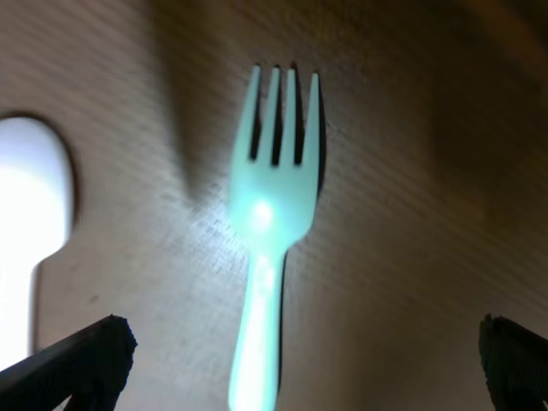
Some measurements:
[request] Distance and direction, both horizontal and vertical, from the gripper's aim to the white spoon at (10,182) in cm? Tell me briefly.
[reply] 9.3 centimetres left and 2.7 centimetres up, roughly.
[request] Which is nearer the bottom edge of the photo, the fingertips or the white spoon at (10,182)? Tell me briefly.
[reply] The fingertips are closer to the bottom edge than the white spoon at (10,182).
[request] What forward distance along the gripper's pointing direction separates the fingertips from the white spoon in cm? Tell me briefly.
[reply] The white spoon is 3.8 centimetres ahead.
